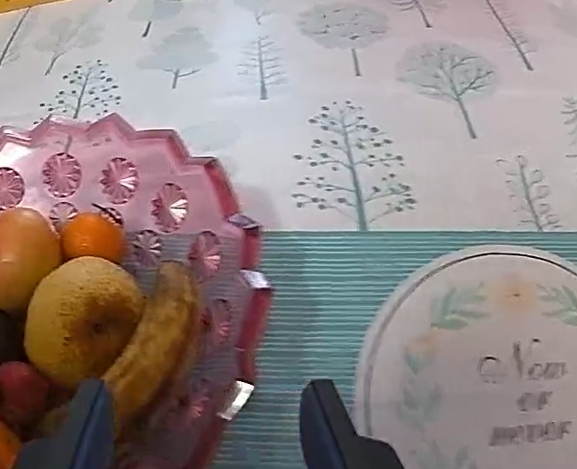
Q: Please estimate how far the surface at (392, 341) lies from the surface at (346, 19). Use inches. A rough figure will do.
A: about 13 inches
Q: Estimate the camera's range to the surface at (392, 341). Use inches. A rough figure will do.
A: about 12 inches
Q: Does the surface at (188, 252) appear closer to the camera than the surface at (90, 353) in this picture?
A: no
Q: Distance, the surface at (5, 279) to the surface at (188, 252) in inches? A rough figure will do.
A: about 4 inches
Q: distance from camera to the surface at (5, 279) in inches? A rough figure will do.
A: about 11 inches
